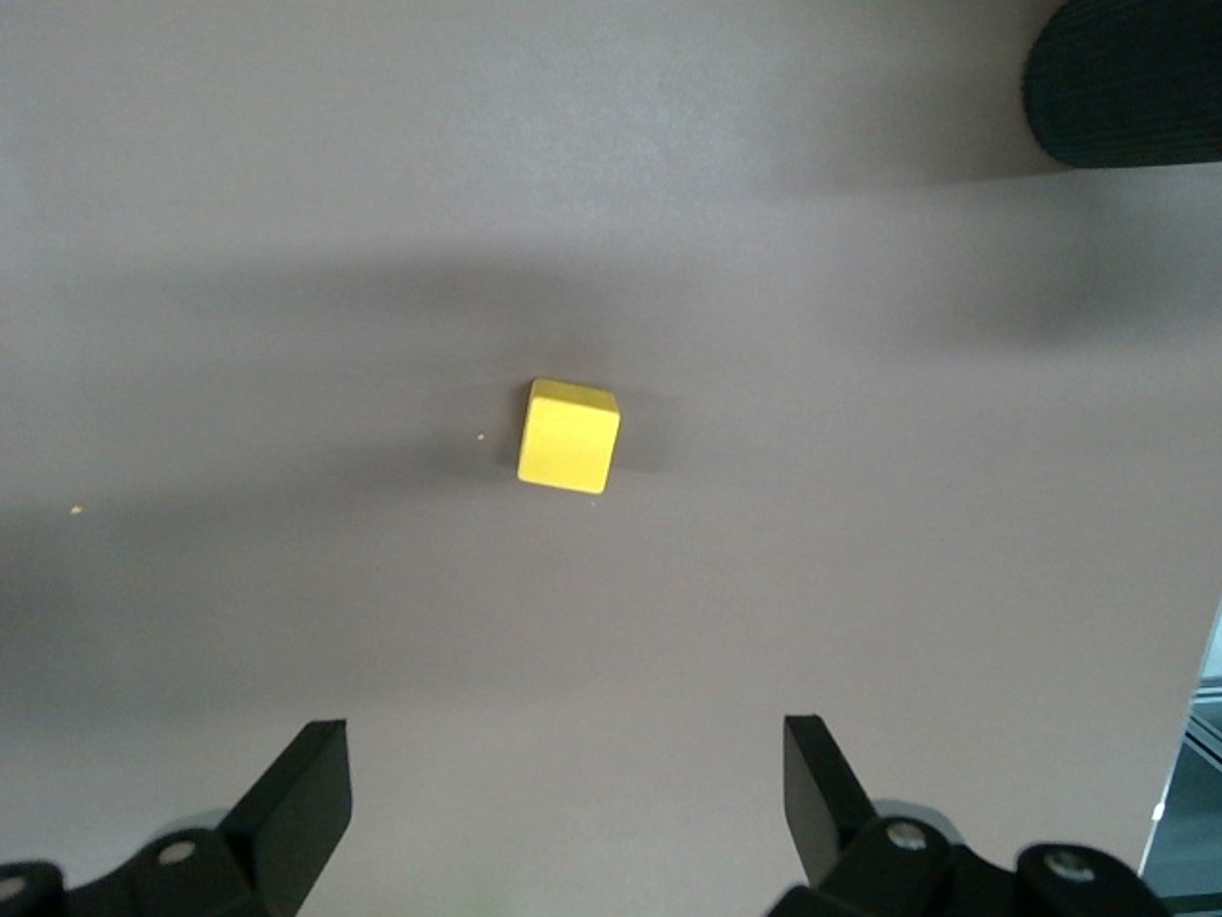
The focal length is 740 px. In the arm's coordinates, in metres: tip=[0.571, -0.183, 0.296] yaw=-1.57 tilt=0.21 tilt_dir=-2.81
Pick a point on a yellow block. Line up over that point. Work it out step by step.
Yellow block: at (569, 419)
Spot straight below the gripper: (558, 427)
Gap right in the picture ≈ 0.007 m
Gap up in the picture ≈ 0.004 m
Picture right, in the arm's axes = (cos(yaw), sin(yaw)) = (cos(-1.57), sin(-1.57)) = (0.001, -1.000)
Picture up, in the arm's axes = (-sin(yaw), cos(yaw)) = (1.000, 0.001)
Move = gap right × picture right + gap up × picture up = 0.007 × (0.001, -1.000) + 0.004 × (1.000, 0.001) = (0.004, -0.007) m
New position = tip + move = (0.571, -0.183) + (0.004, -0.007) = (0.575, -0.190) m
Distance to move = √(0.004² + (-0.007)²) = 0.008 m
Already lined up (within 0.02 m)? 0.008 < 0.02, so yes
